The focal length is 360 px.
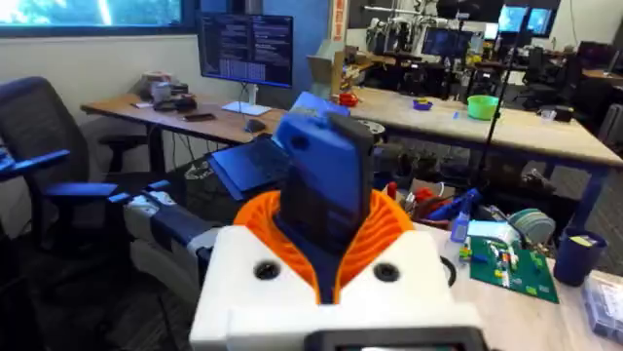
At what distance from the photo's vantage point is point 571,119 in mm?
2324

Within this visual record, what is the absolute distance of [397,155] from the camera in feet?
9.00

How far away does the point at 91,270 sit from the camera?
1.76 m

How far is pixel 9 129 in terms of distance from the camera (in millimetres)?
1274

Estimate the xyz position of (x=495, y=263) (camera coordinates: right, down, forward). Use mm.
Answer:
(374, 194, 738)

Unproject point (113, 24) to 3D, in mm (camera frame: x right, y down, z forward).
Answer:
(-1293, -930, 2271)

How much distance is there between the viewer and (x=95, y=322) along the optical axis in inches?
63.13

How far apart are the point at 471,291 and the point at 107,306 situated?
1686 millimetres

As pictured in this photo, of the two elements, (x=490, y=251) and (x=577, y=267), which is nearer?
(x=577, y=267)

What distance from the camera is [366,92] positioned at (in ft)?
8.77

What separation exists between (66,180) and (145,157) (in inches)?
43.57

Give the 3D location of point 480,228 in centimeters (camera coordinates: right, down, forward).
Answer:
(40.0, 14.1, 86.5)

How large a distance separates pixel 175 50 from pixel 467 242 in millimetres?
2507

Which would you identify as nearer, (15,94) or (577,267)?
(577,267)

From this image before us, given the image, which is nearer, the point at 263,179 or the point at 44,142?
the point at 263,179

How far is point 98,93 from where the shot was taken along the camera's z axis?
2133mm

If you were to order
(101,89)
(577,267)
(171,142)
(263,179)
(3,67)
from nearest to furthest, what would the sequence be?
(577,267), (263,179), (3,67), (101,89), (171,142)

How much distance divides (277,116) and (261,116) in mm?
89

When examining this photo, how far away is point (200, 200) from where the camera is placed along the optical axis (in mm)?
2682

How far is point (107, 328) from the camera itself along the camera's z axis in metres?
1.58

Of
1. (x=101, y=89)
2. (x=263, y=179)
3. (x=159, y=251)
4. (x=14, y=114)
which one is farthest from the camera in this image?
(x=101, y=89)

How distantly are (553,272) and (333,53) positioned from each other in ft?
6.15

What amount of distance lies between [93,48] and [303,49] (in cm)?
145.9
